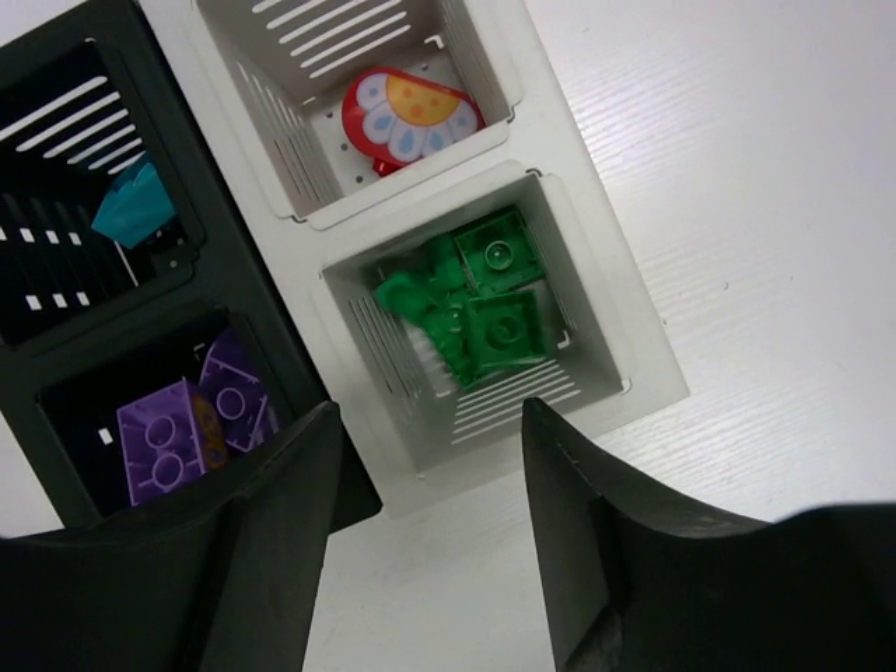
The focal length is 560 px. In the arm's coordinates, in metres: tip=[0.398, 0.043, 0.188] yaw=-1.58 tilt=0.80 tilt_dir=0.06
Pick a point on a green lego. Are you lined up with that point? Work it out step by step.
Green lego: at (501, 325)
Where the gripper would land if it went straight down: (458, 360)
Offset right in the picture ≈ 0.021 m
Offset up in the picture ≈ 0.017 m
Picture right, in the arm's axes = (cos(yaw), sin(yaw)) = (cos(-1.58), sin(-1.58)) = (-0.009, -1.000)
Picture up, in the arm's axes = (-sin(yaw), cos(yaw)) = (1.000, -0.009)
Move = offset right × picture right + offset up × picture up = 0.021 × (-0.009, -1.000) + 0.017 × (1.000, -0.009) = (0.017, -0.021) m
Goal = tip + move = (0.398, 0.043) + (0.017, -0.021) = (0.415, 0.022) m
Distance to move = √(0.017² + (-0.021)²) = 0.027 m
Lined up (within 0.02 m)? 0.027 ≥ 0.02, so no
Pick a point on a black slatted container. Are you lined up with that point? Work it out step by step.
Black slatted container: at (107, 322)
Where the gripper would land if it went straight down: (458, 360)
Offset right in the picture ≈ -0.111 m
Offset up in the picture ≈ 0.024 m
Picture right, in the arm's axes = (cos(yaw), sin(yaw)) = (cos(-1.58), sin(-1.58)) = (-0.009, -1.000)
Picture up, in the arm's axes = (-sin(yaw), cos(yaw)) = (1.000, -0.009)
Move = offset right × picture right + offset up × picture up = -0.111 × (-0.009, -1.000) + 0.024 × (1.000, -0.009) = (0.025, 0.111) m
Goal = tip + move = (0.398, 0.043) + (0.025, 0.111) = (0.423, 0.154) m
Distance to move = √(0.025² + 0.111²) = 0.114 m
Lined up (within 0.02 m)? 0.114 ≥ 0.02, so no
